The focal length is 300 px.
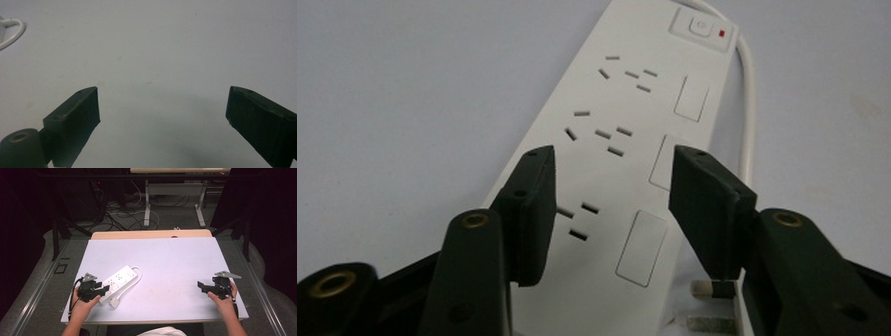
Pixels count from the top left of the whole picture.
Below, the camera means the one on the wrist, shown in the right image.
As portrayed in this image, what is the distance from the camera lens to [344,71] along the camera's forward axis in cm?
18.4

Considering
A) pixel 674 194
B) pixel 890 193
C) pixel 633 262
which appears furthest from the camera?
pixel 890 193

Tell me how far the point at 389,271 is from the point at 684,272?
0.138m

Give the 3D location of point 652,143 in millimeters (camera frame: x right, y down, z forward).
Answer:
(30, -12, 151)

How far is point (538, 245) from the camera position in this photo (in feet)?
0.254

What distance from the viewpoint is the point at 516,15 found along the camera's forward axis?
219mm

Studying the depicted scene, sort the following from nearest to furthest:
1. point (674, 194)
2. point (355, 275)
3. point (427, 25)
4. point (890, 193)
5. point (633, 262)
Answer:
point (355, 275) → point (674, 194) → point (633, 262) → point (890, 193) → point (427, 25)

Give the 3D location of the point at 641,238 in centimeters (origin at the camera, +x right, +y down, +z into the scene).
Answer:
(2.1, 3.0, 12.9)

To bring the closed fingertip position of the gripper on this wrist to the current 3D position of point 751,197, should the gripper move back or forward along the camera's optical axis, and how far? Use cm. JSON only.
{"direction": "back", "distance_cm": 3.9}

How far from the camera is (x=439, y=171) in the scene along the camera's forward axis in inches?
6.34

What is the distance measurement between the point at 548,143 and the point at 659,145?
0.179 feet

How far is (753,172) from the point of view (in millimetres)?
176

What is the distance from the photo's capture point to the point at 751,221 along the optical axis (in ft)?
0.246

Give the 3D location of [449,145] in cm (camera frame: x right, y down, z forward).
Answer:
(-8.0, -1.3, 16.9)

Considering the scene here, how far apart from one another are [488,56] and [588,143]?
0.105 meters

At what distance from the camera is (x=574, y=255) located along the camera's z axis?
124 millimetres

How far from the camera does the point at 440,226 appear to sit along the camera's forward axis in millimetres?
148

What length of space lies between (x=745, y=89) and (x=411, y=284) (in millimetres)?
201

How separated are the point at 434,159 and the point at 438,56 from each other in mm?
76

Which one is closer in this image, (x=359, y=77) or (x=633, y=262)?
(x=633, y=262)

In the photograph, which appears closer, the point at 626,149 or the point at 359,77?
the point at 626,149

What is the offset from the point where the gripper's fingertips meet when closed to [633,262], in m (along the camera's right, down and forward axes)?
(0.006, 0.032, 0.012)

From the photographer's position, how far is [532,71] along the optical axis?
197 millimetres

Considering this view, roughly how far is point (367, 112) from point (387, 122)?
1.4cm

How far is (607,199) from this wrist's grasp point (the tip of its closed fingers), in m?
0.025

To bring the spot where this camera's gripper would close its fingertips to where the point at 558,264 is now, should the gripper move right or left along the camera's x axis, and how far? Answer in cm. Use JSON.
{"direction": "left", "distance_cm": 2.4}

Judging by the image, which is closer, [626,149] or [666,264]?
[666,264]
